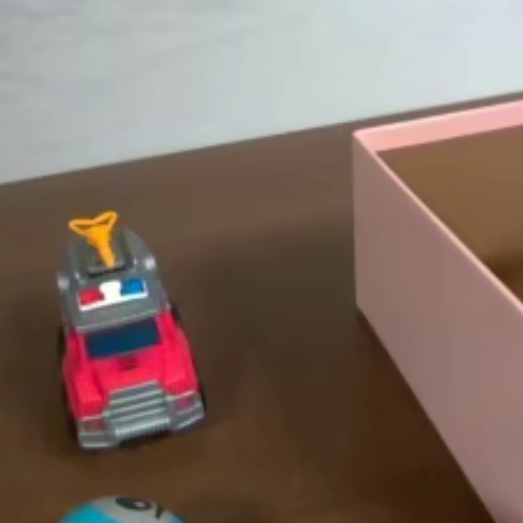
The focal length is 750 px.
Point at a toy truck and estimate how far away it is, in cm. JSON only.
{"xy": [135, 396], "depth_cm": 32.7}
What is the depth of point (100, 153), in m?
0.63
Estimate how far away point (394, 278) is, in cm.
34.9
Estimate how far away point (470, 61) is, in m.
0.64
